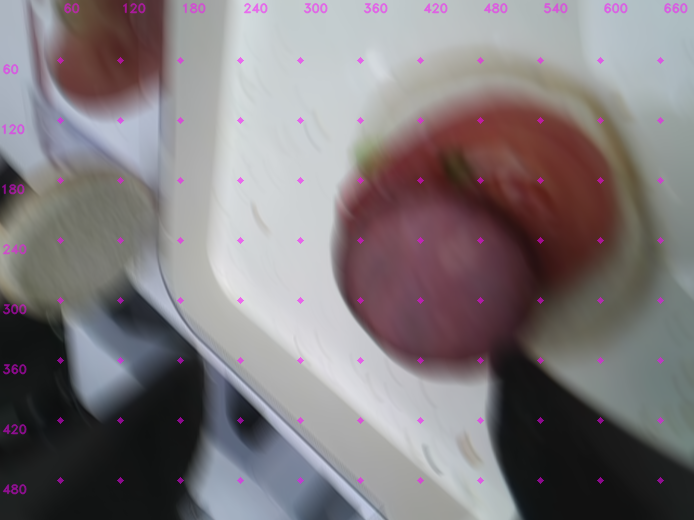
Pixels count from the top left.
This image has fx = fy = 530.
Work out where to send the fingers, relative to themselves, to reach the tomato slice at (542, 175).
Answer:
4.8 cm right, 4.2 cm up and 2.9 cm forward
